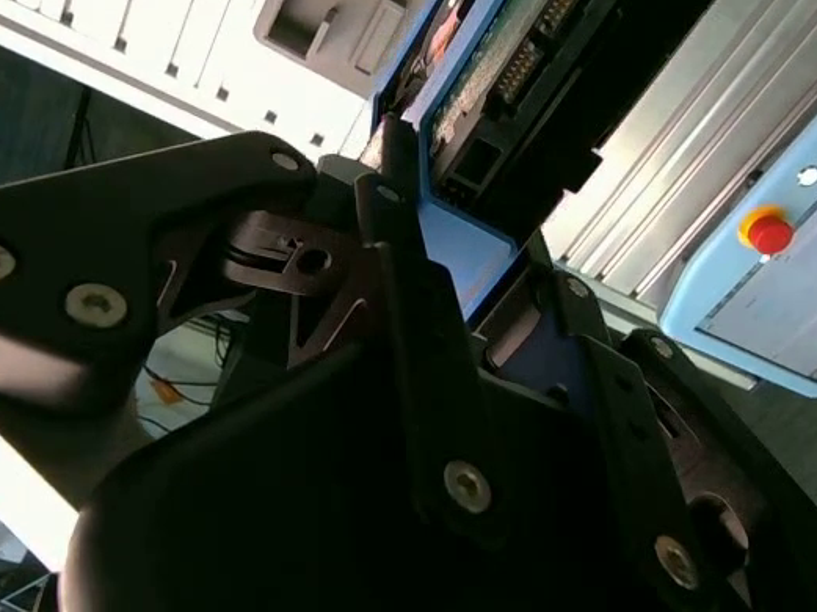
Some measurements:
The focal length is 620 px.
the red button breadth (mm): 29
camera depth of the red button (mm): 463
